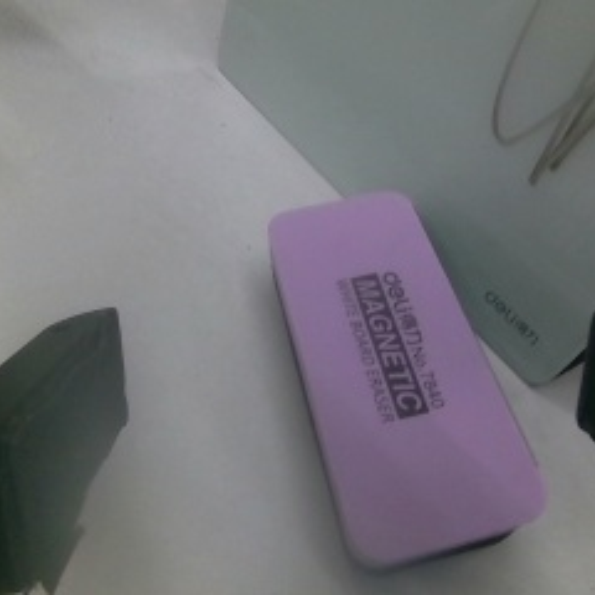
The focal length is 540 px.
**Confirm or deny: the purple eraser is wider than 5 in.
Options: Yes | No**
No

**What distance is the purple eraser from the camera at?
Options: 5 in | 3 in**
5 in

